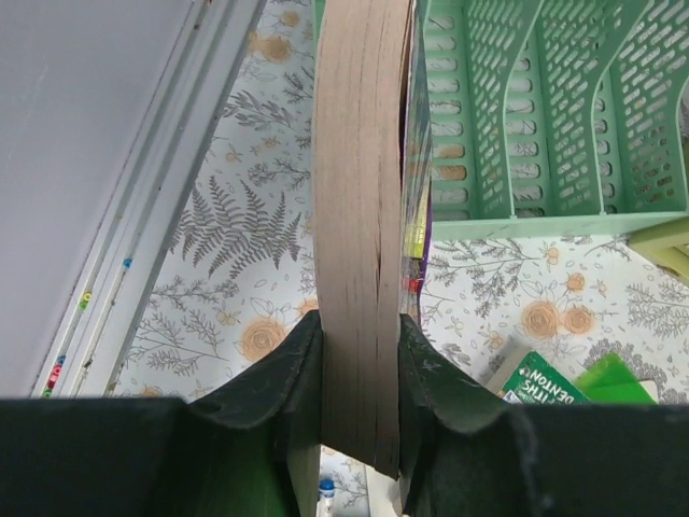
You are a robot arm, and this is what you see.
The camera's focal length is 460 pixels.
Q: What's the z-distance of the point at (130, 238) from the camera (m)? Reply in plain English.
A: 0.480 m.
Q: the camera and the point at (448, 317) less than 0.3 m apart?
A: no
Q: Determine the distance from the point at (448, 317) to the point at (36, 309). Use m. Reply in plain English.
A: Around 0.395 m, point to point.
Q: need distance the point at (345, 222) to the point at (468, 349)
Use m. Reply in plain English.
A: approx 0.379 m
